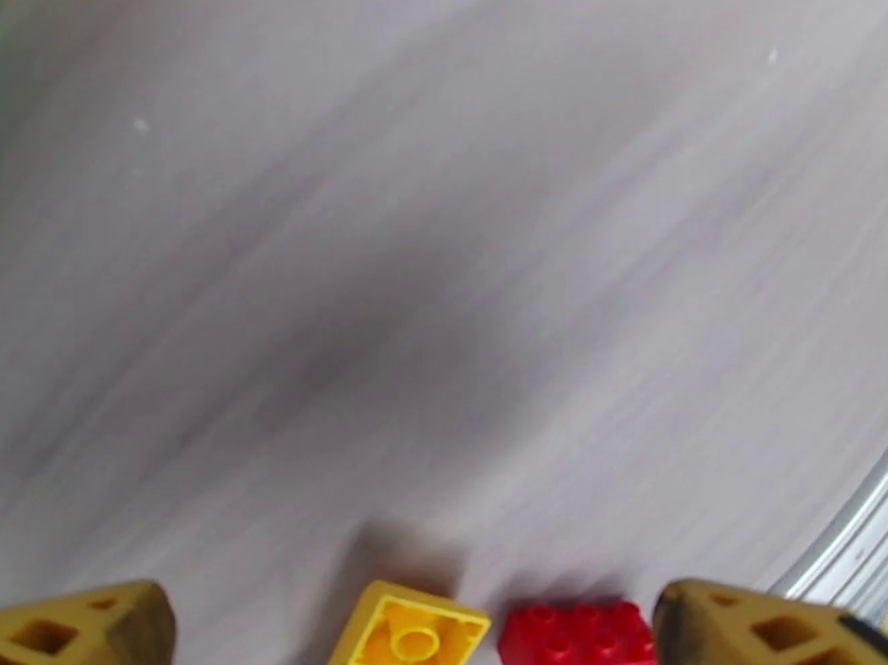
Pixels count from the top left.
After rotating the picture a whole turn, is the red lego at 577,654 on the left or right of the yellow lego at 400,664? right
Of the yellow lego at 400,664 and the red lego at 577,654, how many sit further right in the photo than the red lego at 577,654: one or none? none
